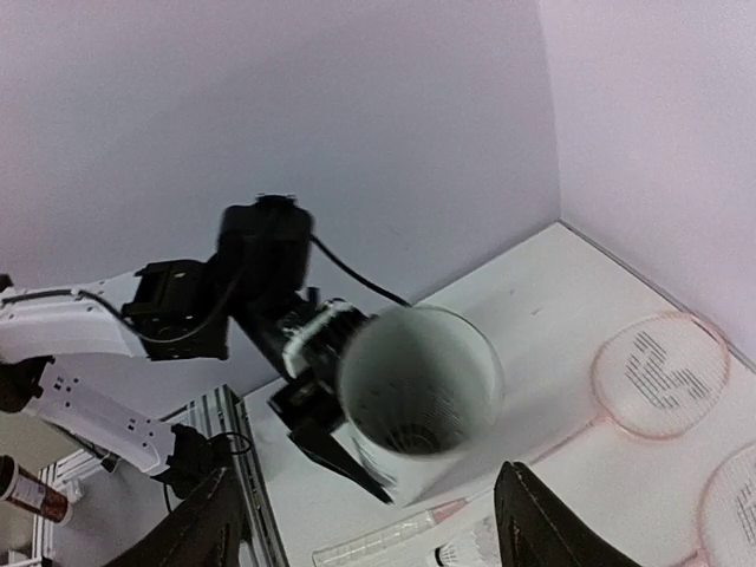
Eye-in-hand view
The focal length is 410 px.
The arm's lateral step to align the jaws with the shuttlecock at <474, 548> is 0.128 m right.
To be level with the shuttlecock at <474, 548>, the gripper must still advance 0.161 m.
The gripper, to aim squarely at the shuttlecock at <474, 548>, must move in the image down.
